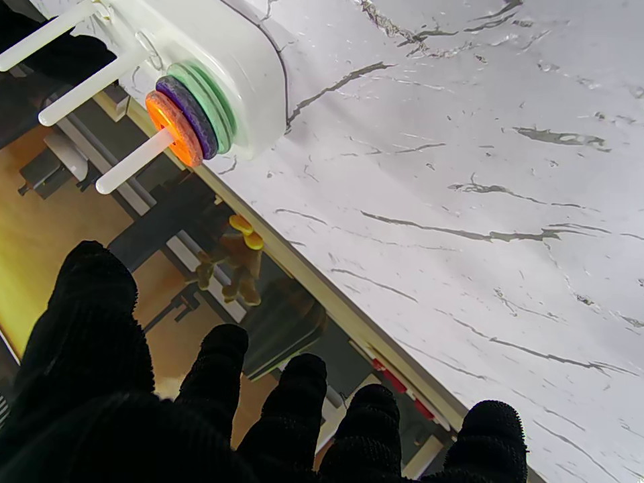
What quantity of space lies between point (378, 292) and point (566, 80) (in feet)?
0.786

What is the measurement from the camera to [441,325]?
285 millimetres

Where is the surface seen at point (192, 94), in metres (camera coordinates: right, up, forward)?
(-0.074, 0.083, 0.201)

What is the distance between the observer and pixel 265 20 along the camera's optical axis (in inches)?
7.50

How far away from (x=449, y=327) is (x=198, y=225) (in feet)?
1.908

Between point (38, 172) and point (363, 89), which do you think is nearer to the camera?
point (363, 89)

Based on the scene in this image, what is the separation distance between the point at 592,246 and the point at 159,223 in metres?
0.734

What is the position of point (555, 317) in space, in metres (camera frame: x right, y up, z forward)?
(0.109, -0.036, 0.187)

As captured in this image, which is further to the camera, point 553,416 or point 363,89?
point 553,416

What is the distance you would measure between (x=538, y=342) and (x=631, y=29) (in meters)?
0.160

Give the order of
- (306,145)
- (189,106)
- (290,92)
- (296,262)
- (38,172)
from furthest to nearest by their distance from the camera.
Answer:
(38,172) > (296,262) > (306,145) > (290,92) > (189,106)

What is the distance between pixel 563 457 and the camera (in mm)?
283

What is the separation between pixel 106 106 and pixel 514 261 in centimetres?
91.9

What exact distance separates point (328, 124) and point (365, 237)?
9.4 centimetres

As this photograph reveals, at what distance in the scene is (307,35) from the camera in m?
0.178

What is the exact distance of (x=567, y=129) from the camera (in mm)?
124

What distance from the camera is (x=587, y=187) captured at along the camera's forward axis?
133 millimetres

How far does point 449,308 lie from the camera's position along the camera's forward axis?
25.9cm

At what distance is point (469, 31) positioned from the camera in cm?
12.5

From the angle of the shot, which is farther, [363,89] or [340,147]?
[340,147]

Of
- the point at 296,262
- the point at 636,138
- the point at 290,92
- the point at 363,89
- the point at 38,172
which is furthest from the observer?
the point at 38,172

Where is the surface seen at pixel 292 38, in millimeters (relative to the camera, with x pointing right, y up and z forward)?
(-15, 102, 187)

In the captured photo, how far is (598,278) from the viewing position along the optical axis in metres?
0.155
